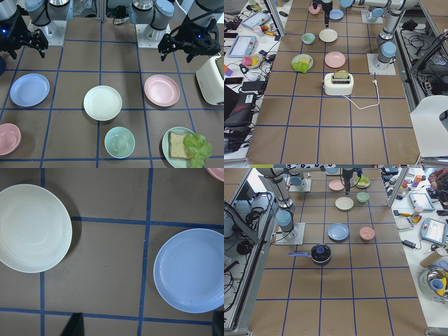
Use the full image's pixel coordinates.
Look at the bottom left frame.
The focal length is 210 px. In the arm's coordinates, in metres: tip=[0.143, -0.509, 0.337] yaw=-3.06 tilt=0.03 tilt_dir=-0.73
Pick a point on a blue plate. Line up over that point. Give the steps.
Blue plate: at (198, 270)
Where the gripper would land: (140, 253)
Gap right in the image ≈ 0.136 m
Gap up in the image ≈ -0.043 m
Image right, in the arm's axes = (cos(yaw), sin(yaw)) = (cos(-3.06), sin(-3.06)) = (-0.997, -0.082)
Image up, in the arm's axes = (-sin(yaw), cos(yaw)) = (0.082, -0.997)
Move = gap right × image right + gap up × image up = 0.136 × (-0.997, -0.082) + (-0.043) × (0.082, -0.997) = (-0.139, 0.032) m
Goal = tip + move = (0.143, -0.509) + (-0.139, 0.032) = (0.004, -0.477) m
Length of the move = √((-0.139)² + 0.032²) = 0.143 m
Lined up to begin with (within 0.02 m)? 0.143 ≥ 0.02, so no
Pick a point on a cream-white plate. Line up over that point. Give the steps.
Cream-white plate: at (28, 228)
Where the gripper would land: (140, 253)
Gap right in the image ≈ -0.256 m
Gap up in the image ≈ 0.064 m
Image right, in the arm's axes = (cos(yaw), sin(yaw)) = (cos(-3.06), sin(-3.06)) = (-0.997, -0.082)
Image up, in the arm's axes = (-sin(yaw), cos(yaw)) = (0.082, -0.997)
Move = gap right × image right + gap up × image up = -0.256 × (-0.997, -0.082) + 0.064 × (0.082, -0.997) = (0.260, -0.043) m
Goal = tip + move = (0.143, -0.509) + (0.260, -0.043) = (0.403, -0.552) m
Length of the move = √(0.260² + (-0.043)²) = 0.264 m
Lined up to begin with (within 0.02 m)? 0.264 ≥ 0.02, so no
